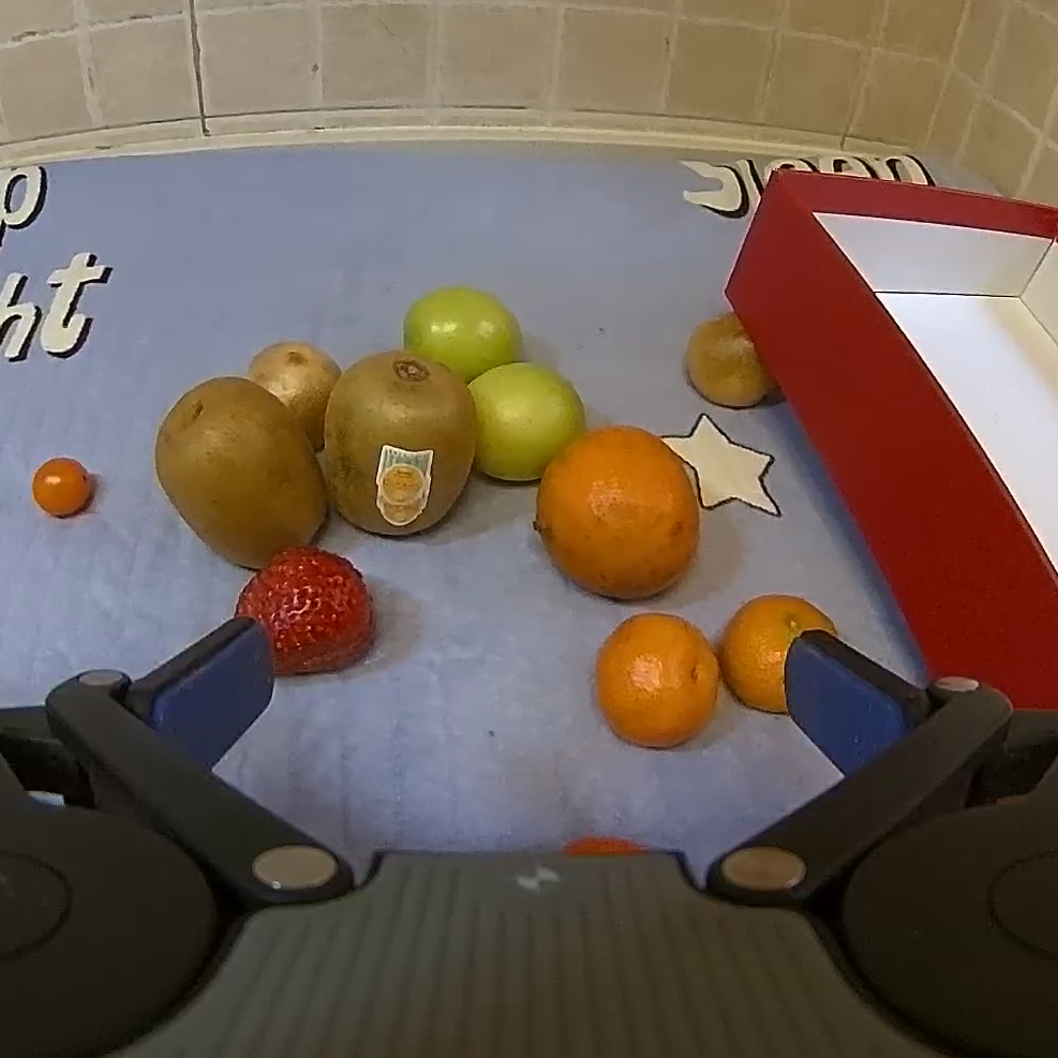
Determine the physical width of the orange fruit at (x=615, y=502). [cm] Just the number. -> 5.2
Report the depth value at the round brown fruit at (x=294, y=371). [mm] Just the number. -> 293
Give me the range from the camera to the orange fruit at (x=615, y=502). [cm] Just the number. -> 25.0
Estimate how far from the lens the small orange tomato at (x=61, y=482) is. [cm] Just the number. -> 26.5
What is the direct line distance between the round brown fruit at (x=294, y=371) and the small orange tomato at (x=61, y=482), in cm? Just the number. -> 10.1
